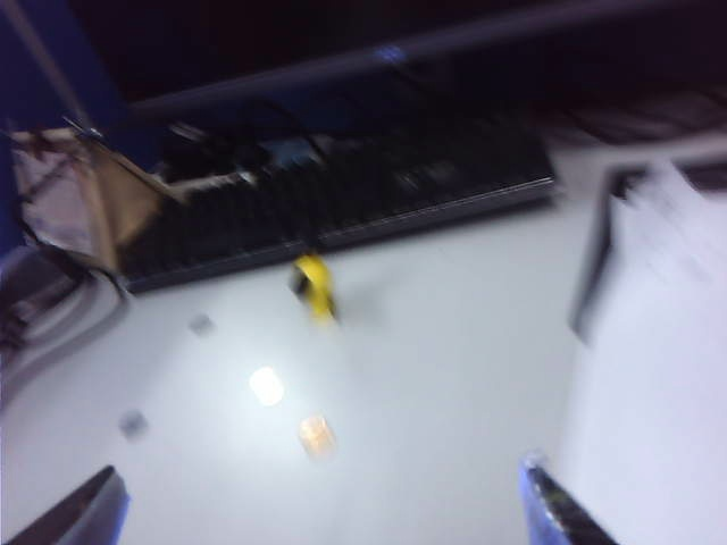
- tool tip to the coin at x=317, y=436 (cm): 24.4
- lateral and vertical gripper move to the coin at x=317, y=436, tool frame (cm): 2.8 left / 18.0 down
